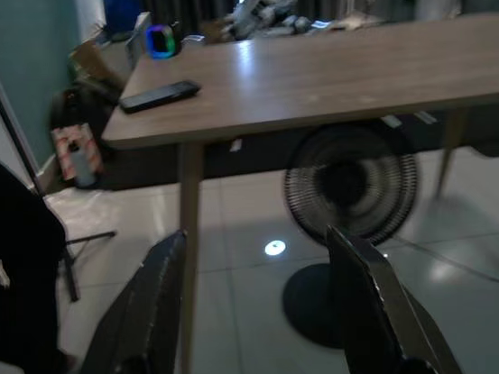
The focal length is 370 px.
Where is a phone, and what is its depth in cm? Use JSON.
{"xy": [176, 92], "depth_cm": 67.6}
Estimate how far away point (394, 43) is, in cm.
83.5
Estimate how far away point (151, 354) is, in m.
0.069
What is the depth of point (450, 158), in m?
1.307
